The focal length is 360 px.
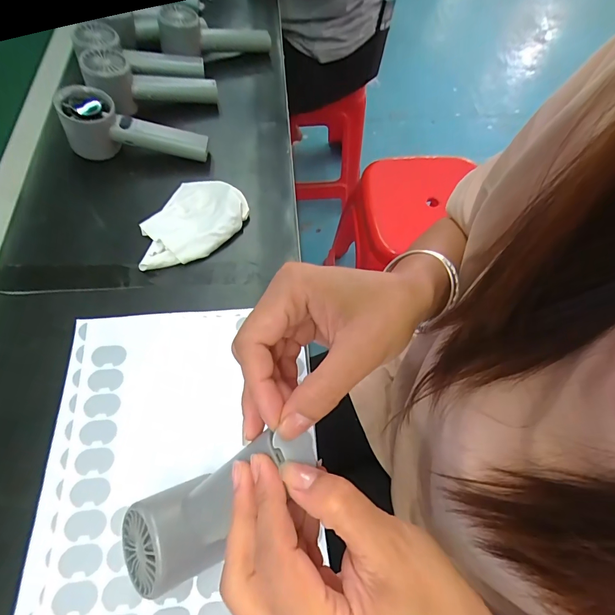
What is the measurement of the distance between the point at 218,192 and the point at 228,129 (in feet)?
0.49

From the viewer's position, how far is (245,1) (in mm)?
923

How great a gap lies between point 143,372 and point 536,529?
308 mm

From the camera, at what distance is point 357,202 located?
983 millimetres

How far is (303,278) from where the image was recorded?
17.3 cm

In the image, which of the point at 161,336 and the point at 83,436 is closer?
the point at 83,436

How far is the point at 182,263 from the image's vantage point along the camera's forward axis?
381mm

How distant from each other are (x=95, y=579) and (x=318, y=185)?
124.6 cm

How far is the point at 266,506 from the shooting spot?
14.9 centimetres

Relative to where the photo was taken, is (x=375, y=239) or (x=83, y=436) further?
(x=375, y=239)

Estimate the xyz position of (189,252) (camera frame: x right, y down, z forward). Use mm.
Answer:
(-125, -58, 381)

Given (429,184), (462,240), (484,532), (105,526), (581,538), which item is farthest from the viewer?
(429,184)

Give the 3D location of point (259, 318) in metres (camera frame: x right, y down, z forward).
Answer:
(-0.022, 0.005, 0.168)

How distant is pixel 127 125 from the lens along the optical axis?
17.50 inches

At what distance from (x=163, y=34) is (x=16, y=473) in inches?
23.39

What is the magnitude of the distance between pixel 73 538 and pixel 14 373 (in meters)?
0.15

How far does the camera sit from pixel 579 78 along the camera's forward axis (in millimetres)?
213

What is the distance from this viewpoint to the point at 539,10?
1653 millimetres

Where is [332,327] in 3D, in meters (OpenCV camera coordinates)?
(0.012, 0.010, 0.177)

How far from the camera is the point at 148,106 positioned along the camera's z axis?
509 millimetres

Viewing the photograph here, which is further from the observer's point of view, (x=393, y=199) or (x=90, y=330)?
(x=393, y=199)

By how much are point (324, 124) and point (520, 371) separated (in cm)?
165.3

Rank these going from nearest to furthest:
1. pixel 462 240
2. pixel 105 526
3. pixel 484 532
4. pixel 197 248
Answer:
1. pixel 484 532
2. pixel 105 526
3. pixel 462 240
4. pixel 197 248
